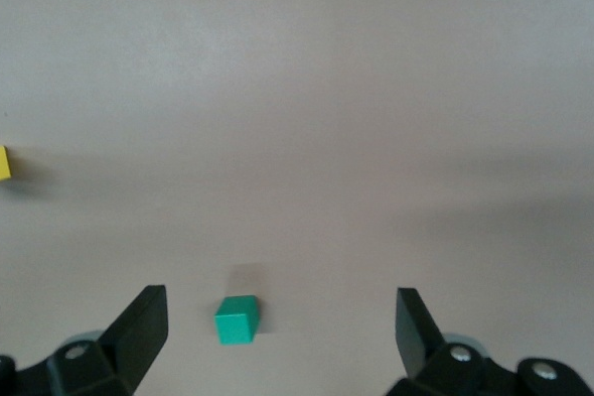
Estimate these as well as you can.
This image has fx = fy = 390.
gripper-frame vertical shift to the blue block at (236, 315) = Down 0.208 m
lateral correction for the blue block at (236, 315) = Left
